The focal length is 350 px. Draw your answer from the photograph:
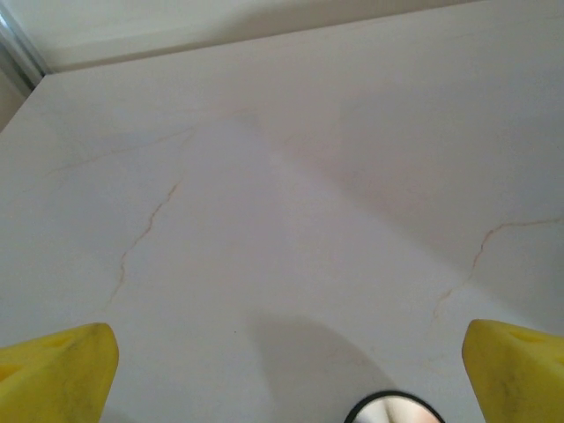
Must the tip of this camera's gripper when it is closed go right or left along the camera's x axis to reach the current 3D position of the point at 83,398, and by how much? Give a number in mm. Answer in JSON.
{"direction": "left", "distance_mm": 49}

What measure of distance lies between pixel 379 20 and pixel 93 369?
417 millimetres

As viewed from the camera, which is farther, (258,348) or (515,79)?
(515,79)

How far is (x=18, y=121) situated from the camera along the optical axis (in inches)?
14.39

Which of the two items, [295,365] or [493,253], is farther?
[493,253]

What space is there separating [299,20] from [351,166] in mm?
265

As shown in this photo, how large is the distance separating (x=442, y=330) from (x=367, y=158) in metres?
0.127

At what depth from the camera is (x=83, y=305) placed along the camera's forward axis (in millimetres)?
207

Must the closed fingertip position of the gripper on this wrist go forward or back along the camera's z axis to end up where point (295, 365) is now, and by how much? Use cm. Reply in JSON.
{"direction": "forward", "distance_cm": 7.2}

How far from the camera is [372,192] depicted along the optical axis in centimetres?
22.7

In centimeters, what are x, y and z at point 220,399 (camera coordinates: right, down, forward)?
(-2.9, 8.9, 16.1)

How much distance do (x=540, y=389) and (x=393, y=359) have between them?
0.328 ft

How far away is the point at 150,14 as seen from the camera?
408 mm

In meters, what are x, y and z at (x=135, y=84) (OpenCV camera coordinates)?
(-0.161, -0.137, 0.375)

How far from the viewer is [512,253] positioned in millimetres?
184

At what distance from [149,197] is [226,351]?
0.444ft

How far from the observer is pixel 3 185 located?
29.6cm

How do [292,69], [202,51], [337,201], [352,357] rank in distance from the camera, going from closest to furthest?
[352,357] → [337,201] → [292,69] → [202,51]

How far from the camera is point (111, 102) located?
35.8 centimetres

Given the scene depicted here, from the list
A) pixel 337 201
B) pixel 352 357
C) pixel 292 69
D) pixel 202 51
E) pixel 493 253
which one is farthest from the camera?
pixel 202 51

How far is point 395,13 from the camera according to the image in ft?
1.351

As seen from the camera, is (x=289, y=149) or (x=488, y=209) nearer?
(x=488, y=209)

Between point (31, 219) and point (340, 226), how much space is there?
23.4 centimetres

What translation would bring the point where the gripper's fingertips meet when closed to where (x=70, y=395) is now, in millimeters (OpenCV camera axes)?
(-49, 6, -17)

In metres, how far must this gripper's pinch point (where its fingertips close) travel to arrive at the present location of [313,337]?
0.086

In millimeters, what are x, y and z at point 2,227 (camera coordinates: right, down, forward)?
(-215, 14, 262)

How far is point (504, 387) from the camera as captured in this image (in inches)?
3.06
